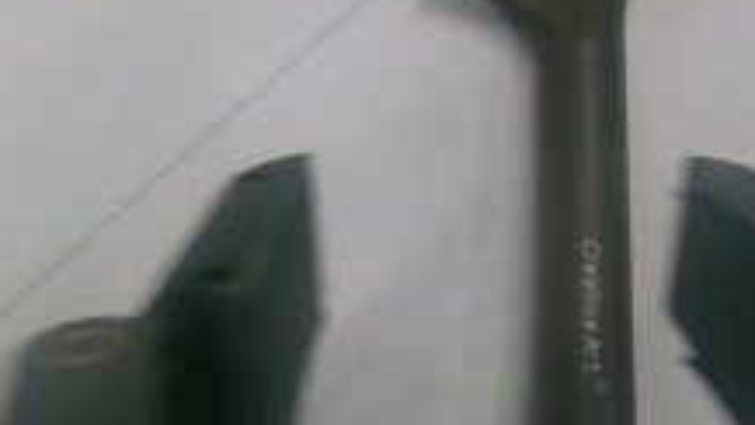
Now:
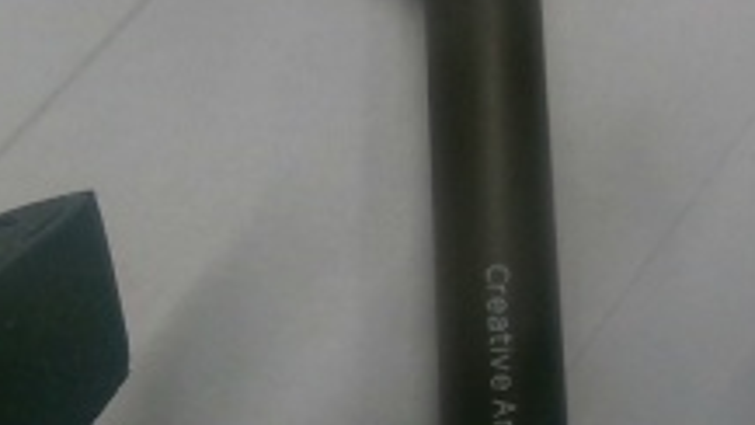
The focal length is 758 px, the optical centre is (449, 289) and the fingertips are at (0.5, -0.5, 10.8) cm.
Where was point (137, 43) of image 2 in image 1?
[318, 63]
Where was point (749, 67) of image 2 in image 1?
out of view
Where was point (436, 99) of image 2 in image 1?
[547, 122]
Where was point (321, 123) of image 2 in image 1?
[451, 136]
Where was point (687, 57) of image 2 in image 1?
[729, 112]
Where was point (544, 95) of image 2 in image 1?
[627, 126]
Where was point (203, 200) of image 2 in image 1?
[358, 183]
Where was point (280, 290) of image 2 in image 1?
[411, 257]
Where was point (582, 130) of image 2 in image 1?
[649, 161]
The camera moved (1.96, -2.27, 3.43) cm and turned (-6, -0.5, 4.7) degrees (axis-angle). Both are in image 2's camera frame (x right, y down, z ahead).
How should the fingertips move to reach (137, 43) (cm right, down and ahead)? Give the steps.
Same point in image 1: (318, 63)
Lens distortion: small
Corrected for the turn = (318, 63) rotated by (6, 0.5, -4.7) degrees = (298, -14)
Parallax in x = 298 - 137 = 161 px
Pixels from centre = 298 - 449 = -151 px
Depth = (focal length * move right - pixels from centre * move ahead) / parallax = (758 * 1.96 - (-151) * 3.43) / 161 = (1485.68 - (-517.93)) / 161 = 2003.61 / 161 = 12.4 cm
Right of the camera = (x - centre x) * depth / focal length = (137 - 449) * 12.4 / 758 = -5.1 cm
Down from the camera = (y - centre y) * depth / focal length = (43 - 289) * 12.4 / 758 = -4.0 cm
From the fingertips = (right, down, depth) - fingertips = (-5.1, -4.0, 12.4) - (0.5, -0.5, 10.8) = (-5.6, -3.5, 1.6) cm
If I closed now, would that point be between the fingertips? no
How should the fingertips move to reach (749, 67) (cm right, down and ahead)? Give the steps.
Same point in image 1: out of view, so can't triangulate
Depth by eye: about 13.8 cm
Right of the camera = (x - centre x) * depth / focal length = (749 - 449) * 13.8 / 758 = 5.5 cm
Down from the camera = (y - centre y) * depth / focal length = (67 - 289) * 13.8 / 758 = -4.0 cm
From the fingertips = (right, down, depth) - fingertips = (5.5, -4.0, 13.8) - (0.5, -0.5, 10.8) = (5.0, -3.5, 3.0) cm
If I closed now, would that point be between the fingertips? no
